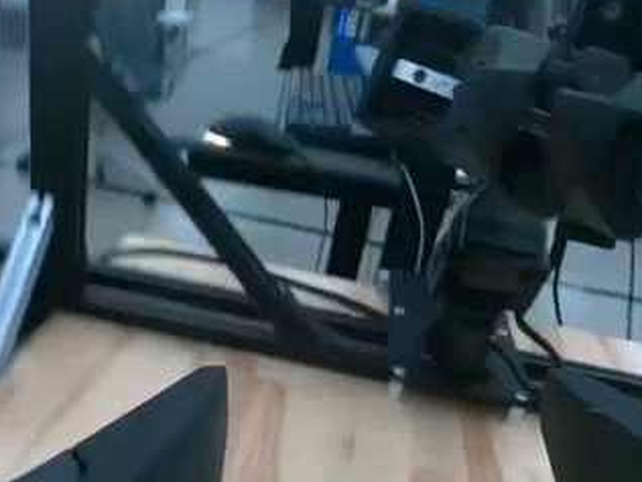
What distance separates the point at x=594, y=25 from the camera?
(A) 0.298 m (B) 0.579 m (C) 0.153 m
A

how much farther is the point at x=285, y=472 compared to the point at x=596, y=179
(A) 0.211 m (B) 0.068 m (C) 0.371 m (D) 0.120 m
A

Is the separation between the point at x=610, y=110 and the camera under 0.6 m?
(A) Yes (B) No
A

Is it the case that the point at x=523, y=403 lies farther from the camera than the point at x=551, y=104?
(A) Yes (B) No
A

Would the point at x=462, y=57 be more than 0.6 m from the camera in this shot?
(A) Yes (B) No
B

